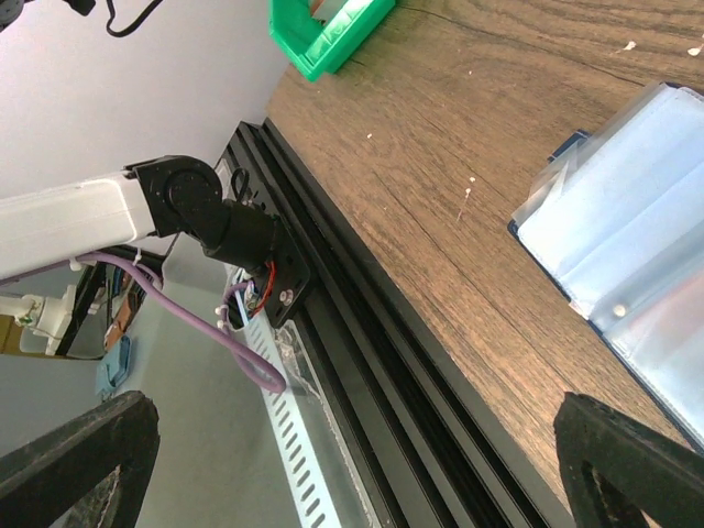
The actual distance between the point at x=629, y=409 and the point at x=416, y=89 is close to 11 inches.
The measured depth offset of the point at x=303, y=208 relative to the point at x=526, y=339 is 9 inches.
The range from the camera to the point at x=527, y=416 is 9 inches.
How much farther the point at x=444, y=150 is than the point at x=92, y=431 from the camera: 10 inches.
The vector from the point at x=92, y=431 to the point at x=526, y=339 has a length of 8 inches.
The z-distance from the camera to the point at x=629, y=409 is 7 inches.
